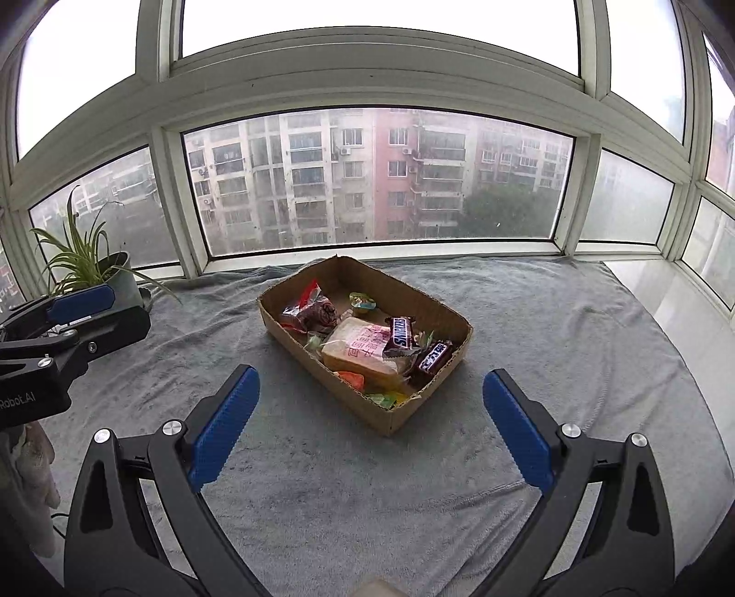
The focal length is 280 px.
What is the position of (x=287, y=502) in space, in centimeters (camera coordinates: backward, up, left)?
(-21.3, -20.9, 8.0)

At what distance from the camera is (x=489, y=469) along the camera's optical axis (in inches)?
9.27

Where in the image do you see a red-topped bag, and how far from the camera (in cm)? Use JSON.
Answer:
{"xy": [310, 312], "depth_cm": 37.2}

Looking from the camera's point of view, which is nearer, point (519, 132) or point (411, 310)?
point (411, 310)

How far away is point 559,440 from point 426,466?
23.0 centimetres

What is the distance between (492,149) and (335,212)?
13.50 inches

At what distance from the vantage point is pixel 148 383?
1.014 ft

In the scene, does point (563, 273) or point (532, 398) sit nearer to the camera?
point (532, 398)

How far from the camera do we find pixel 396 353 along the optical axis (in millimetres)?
299

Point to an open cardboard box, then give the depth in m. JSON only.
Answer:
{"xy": [317, 362], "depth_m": 0.289}

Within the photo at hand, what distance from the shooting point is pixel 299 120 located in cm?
41.8

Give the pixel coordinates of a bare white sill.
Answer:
(665, 294)

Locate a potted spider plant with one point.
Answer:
(98,271)

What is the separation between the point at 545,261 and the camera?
57.5cm

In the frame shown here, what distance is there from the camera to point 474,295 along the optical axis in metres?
0.474

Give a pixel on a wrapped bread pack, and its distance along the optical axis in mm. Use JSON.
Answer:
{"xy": [362, 346], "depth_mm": 319}

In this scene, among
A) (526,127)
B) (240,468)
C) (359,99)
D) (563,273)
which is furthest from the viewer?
(563,273)

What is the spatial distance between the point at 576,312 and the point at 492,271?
0.193m

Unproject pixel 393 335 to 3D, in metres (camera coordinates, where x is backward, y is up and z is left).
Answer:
(-0.311, -0.050, -0.027)

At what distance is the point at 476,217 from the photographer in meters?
0.570

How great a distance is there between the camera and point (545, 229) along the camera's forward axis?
60.2 cm

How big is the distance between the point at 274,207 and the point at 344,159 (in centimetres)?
16.3
